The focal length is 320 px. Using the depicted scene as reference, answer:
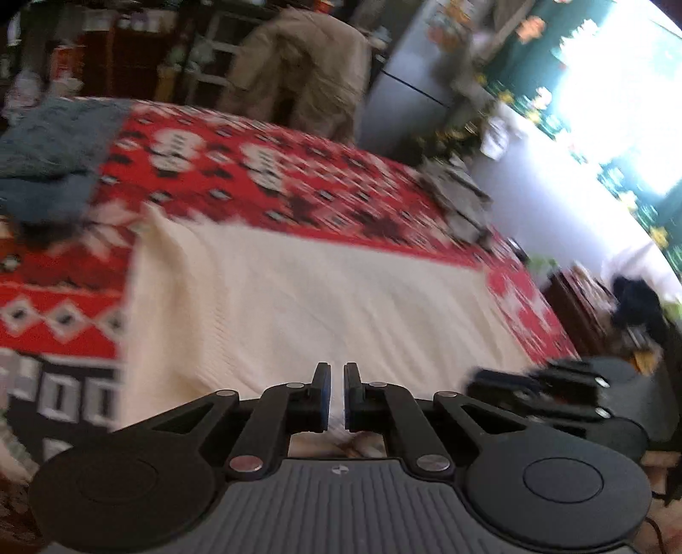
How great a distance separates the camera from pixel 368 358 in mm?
254

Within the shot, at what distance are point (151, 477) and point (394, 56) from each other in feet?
5.842

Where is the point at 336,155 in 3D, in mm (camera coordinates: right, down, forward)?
(-8, -260, 541)

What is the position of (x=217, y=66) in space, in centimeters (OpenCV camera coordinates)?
(-69.8, -130.5, 133.9)

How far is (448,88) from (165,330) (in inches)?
75.14

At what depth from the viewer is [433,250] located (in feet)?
1.499

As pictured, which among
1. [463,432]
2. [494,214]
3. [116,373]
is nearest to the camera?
[463,432]

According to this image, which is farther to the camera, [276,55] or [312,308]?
[276,55]

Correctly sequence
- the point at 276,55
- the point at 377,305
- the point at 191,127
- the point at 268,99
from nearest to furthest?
the point at 377,305, the point at 191,127, the point at 276,55, the point at 268,99

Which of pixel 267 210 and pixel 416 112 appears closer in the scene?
pixel 267 210

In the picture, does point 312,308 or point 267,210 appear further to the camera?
point 267,210

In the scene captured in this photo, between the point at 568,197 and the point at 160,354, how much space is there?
142.7 centimetres

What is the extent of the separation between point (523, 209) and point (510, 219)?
0.089 meters

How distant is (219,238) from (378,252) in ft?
0.596

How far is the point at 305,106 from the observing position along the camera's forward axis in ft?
3.299

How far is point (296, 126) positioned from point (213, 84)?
2.891 ft

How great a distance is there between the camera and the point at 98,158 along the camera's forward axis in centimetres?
23.5

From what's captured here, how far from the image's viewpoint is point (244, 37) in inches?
49.69

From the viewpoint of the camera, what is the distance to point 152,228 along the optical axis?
222mm

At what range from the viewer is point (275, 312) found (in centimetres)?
23.6

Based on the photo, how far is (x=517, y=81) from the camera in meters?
1.043

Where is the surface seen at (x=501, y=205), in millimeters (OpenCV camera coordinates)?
(788, -448, 1366)

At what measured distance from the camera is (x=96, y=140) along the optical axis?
0.765ft
